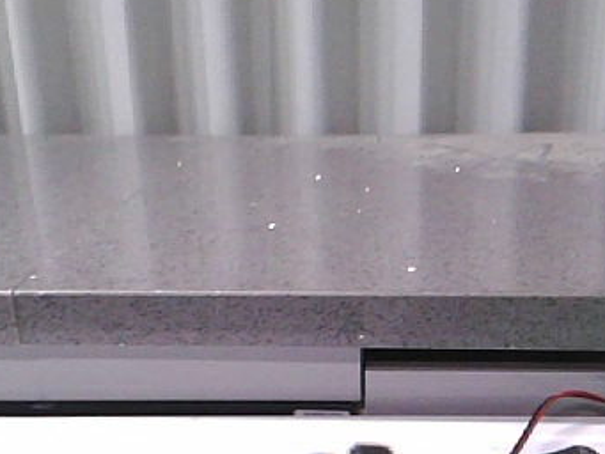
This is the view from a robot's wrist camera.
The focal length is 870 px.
Tell me the distance between the surface at (313, 101) and the surface at (61, 373). No need to be exact.
They're about 52 centimeters apart.
Next, the distance between the surface at (451, 6) and the surface at (467, 313). No need to be exact.
approx 55 centimeters
Checking: how far is the surface at (526, 249) from my camera right now? No need to be exact.
62 centimeters.
What is the depth value of the surface at (467, 313)? No need to be exact.
54 centimeters from the camera.
I'd like the distance from the camera to the surface at (61, 373). No need to be exact.
It's roughly 60 centimeters from the lens.
